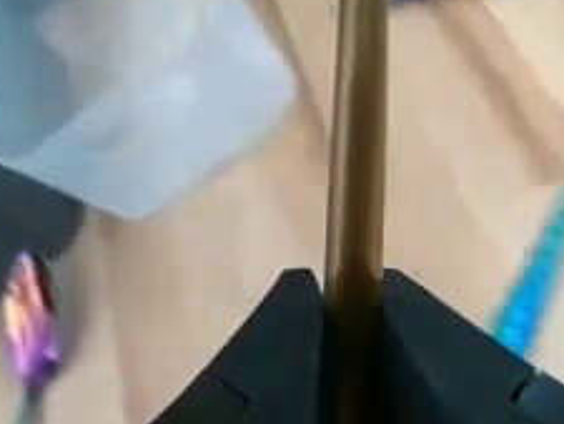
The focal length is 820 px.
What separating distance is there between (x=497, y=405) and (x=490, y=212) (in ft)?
0.89

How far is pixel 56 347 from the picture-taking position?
1.383 ft

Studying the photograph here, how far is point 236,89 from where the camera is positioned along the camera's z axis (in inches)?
15.41

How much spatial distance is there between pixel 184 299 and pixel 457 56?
17.3 cm

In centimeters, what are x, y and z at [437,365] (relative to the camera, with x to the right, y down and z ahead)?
(1.5, 1.5, 8.0)

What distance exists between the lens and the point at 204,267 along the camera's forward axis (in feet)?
1.30

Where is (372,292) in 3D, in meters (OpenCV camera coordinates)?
(0.011, 0.010, 0.099)

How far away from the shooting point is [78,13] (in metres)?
0.54

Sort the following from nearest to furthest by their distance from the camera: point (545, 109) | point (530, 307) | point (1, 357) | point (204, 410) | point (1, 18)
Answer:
1. point (204, 410)
2. point (530, 307)
3. point (545, 109)
4. point (1, 357)
5. point (1, 18)

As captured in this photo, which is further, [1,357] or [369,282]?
[1,357]

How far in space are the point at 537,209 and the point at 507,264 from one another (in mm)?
26

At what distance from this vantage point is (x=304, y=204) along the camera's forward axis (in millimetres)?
384

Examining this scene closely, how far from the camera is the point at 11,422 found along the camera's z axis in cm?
41.5

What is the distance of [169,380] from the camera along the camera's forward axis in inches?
14.83

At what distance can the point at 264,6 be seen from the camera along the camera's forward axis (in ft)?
1.51

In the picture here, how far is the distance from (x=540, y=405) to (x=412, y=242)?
0.28 meters

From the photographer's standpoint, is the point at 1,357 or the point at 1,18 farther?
the point at 1,18

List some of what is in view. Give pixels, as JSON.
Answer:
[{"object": "gold spoon", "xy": [357, 81]}]
